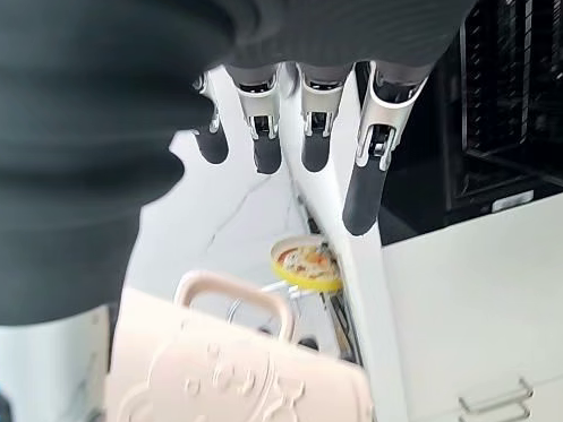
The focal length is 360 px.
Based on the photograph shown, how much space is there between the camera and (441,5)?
0.228 feet

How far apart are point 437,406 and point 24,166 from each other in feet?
2.79

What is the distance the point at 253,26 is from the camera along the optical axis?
6.2 centimetres

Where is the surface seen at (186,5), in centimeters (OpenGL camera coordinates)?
(-1.3, 2.8, -4.9)

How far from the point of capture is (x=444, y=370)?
26.17 inches

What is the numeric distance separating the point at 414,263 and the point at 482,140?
0.653 feet

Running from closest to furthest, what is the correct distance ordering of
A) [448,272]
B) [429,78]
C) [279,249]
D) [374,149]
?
[374,149] < [429,78] < [448,272] < [279,249]

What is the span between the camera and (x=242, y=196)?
40.22 inches

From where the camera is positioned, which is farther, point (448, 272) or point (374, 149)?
point (448, 272)

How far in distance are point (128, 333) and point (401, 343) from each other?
21.87 inches

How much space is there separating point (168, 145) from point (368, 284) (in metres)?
0.47

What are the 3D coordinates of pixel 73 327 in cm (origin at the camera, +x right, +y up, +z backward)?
(-3.6, -2.0, -6.1)

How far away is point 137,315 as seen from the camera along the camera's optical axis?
0.562 feet

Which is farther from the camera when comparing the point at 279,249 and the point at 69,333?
the point at 279,249

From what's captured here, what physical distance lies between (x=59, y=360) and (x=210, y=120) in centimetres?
5.0

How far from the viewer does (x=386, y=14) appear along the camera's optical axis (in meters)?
0.07

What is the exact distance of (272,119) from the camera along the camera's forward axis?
15.9 centimetres

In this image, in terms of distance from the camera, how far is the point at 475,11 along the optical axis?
44.1cm

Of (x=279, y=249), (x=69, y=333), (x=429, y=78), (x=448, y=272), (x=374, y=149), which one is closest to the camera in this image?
(x=69, y=333)

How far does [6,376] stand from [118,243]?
2.7 cm

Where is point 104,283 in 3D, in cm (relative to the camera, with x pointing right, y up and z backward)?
(-3.2, -1.3, -6.3)

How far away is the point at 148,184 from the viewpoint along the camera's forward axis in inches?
2.38

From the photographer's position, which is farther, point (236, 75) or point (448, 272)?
point (448, 272)
